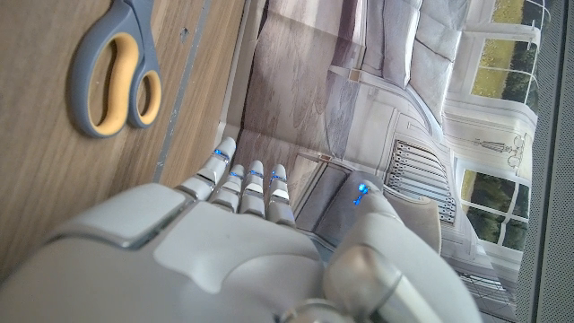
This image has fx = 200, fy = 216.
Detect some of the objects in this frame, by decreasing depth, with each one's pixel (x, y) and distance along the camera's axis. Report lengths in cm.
- printed room poster: [437, 100], 55.3 cm
- grey orange scissors: [126, 23], 13.4 cm

